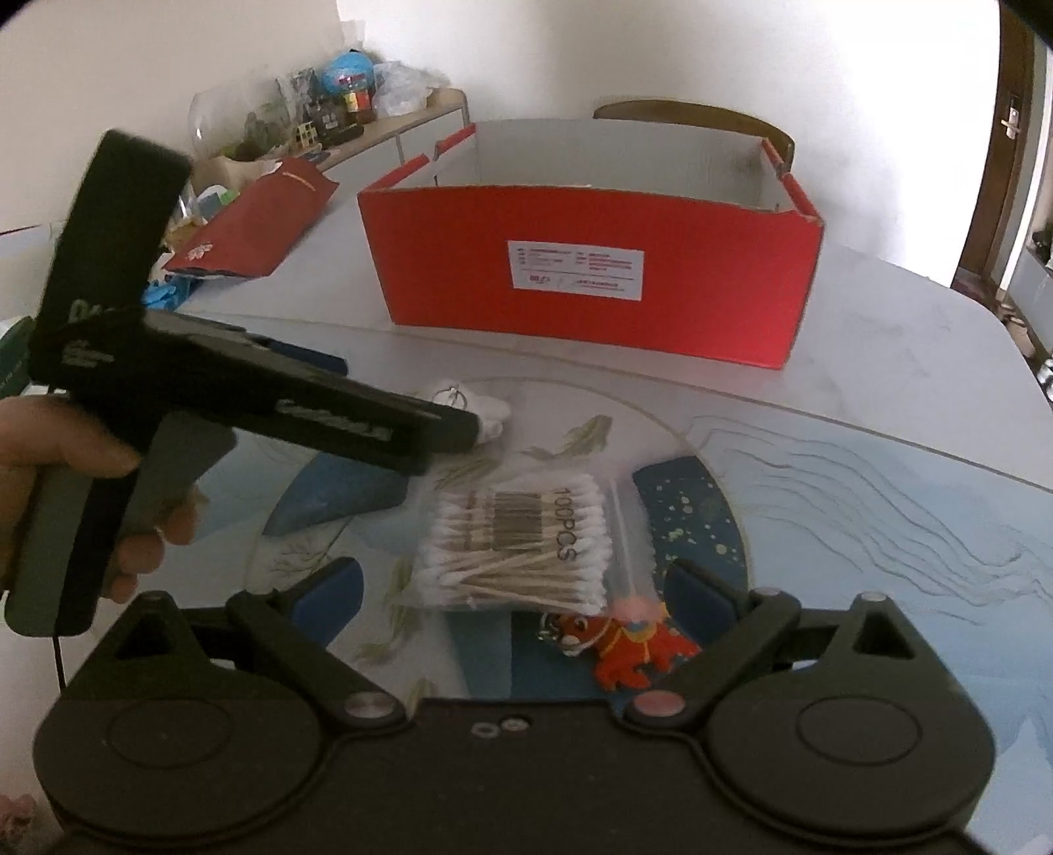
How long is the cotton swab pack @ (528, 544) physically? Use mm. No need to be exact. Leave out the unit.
72
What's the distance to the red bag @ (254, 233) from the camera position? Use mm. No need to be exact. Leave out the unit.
476
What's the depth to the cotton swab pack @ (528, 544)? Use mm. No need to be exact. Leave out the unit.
181
